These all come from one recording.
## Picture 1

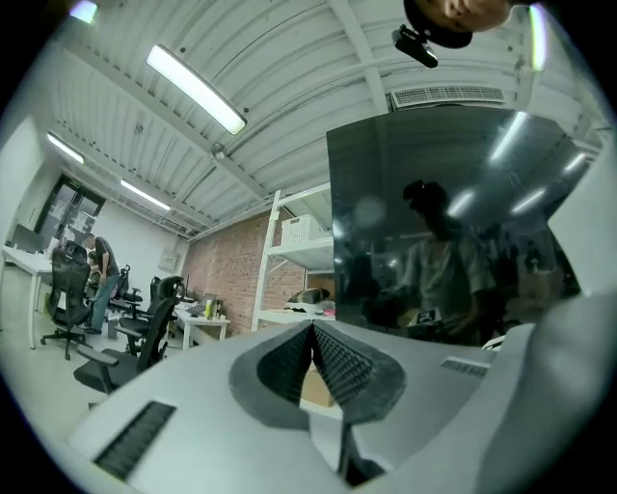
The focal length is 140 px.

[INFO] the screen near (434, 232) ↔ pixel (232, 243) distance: 2.86 metres
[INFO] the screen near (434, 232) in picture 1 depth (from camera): 0.23 metres
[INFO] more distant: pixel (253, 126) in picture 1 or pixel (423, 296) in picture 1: Pixel (253, 126) in picture 1
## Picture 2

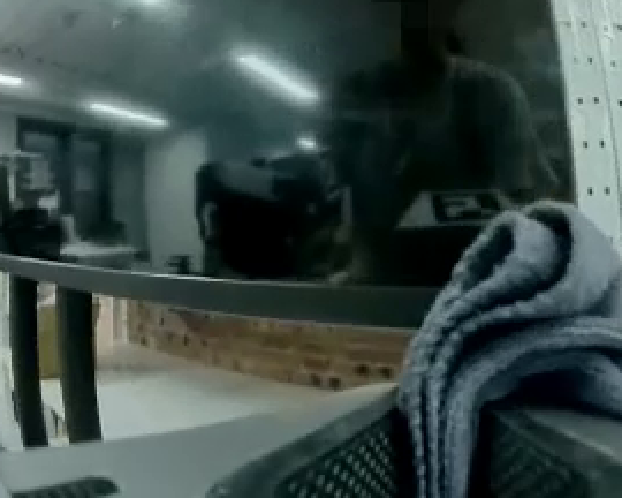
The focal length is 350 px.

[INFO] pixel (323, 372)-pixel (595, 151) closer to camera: Pixel (595, 151)
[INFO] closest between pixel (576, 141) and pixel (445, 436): Pixel (445, 436)
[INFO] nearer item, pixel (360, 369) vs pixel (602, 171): Pixel (602, 171)
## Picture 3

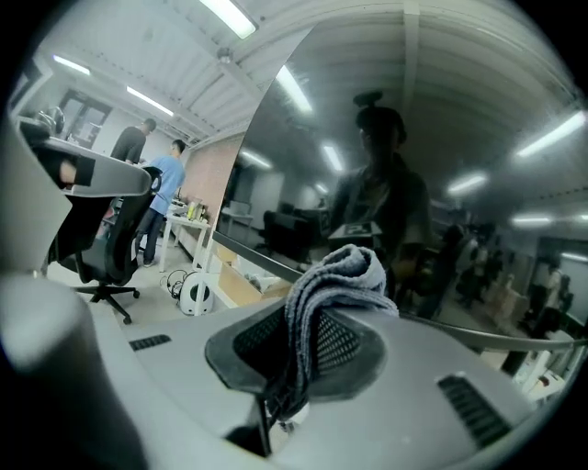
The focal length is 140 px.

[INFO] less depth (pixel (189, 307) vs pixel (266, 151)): Pixel (266, 151)
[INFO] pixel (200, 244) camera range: 1.78 metres
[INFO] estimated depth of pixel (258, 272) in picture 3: 0.59 metres
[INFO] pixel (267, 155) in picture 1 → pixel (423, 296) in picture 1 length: 2.20 metres
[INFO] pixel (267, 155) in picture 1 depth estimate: 1.77 metres
